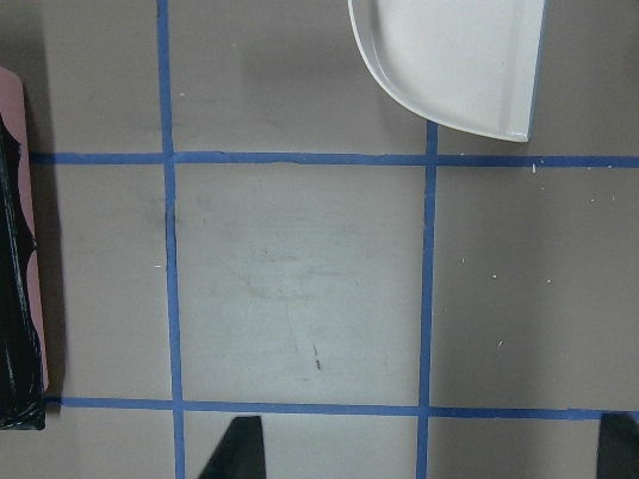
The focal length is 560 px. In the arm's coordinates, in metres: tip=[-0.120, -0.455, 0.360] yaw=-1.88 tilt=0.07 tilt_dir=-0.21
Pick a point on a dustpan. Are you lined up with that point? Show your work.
Dustpan: at (457, 62)
Going straight down, the gripper lands at: (415, 272)
Gap right in the image ~ 0.039 m
Gap up in the image ~ 0.185 m
Image right, in the arm's axes = (cos(yaw), sin(yaw)) = (cos(-1.88), sin(-1.88)) = (-0.304, -0.953)
Image up, in the arm's axes = (-sin(yaw), cos(yaw)) = (0.953, -0.304)
Move = gap right * image right + gap up * image up = 0.039 * (-0.304, -0.953) + 0.185 * (0.953, -0.304) = (0.164, -0.093) m
Goal = tip + move = (-0.120, -0.455) + (0.164, -0.093) = (0.044, -0.548) m
Length of the move = sqrt(0.164**2 + (-0.093)**2) = 0.189 m
Lined up (within 0.02 m)? 0.189 >= 0.02, so no
